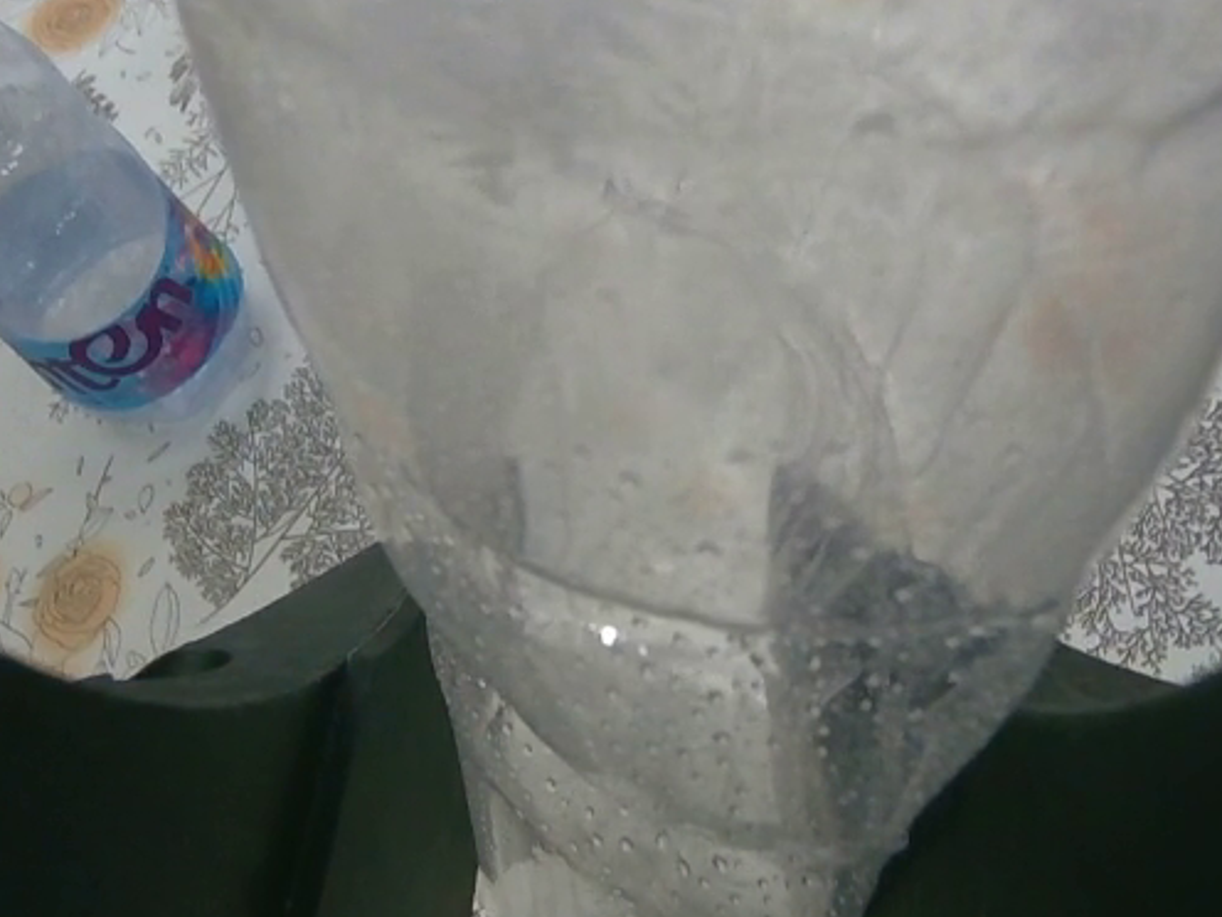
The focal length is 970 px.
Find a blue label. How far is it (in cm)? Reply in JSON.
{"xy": [121, 368], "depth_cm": 25.9}
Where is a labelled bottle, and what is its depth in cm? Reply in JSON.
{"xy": [89, 269], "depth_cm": 23.7}
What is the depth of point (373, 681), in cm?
7.6
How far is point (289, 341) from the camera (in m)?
0.312
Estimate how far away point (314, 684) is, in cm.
6.6
